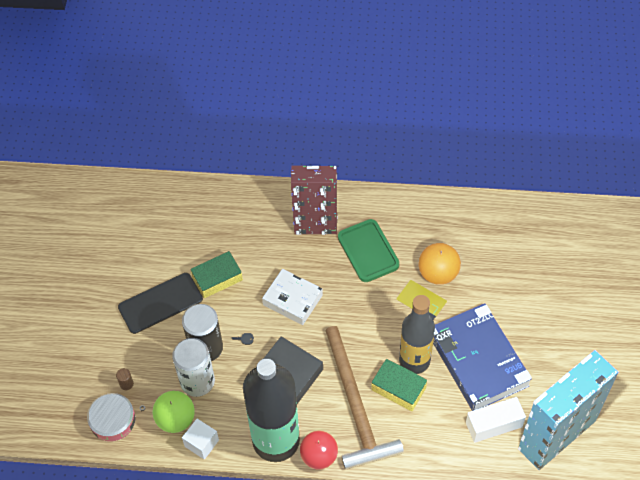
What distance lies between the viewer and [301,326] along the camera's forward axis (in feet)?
7.495

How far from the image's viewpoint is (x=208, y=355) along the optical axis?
212.5 cm

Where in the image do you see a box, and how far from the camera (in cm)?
(292,296), 228.6 cm

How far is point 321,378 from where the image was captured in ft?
7.304

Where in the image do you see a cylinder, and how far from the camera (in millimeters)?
(124, 379), 2185 millimeters

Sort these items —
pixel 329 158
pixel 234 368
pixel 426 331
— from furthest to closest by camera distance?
pixel 329 158 > pixel 234 368 > pixel 426 331

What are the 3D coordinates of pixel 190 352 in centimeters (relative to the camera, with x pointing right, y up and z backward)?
(-23.4, -20.3, -212.5)

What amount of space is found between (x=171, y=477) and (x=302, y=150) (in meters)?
1.082

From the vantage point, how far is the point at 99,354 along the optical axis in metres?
2.261

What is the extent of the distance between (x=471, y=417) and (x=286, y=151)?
1595 millimetres

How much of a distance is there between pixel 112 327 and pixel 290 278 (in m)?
0.359

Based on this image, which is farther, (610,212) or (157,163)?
(157,163)

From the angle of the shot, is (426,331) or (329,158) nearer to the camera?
(426,331)

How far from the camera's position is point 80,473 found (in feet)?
9.983

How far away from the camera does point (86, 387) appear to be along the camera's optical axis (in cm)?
222.6

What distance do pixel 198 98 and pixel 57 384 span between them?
1.617 metres

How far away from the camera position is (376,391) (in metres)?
2.201

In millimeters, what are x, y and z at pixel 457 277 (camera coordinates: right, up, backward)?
(273, -74, -2335)

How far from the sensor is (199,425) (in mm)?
2133
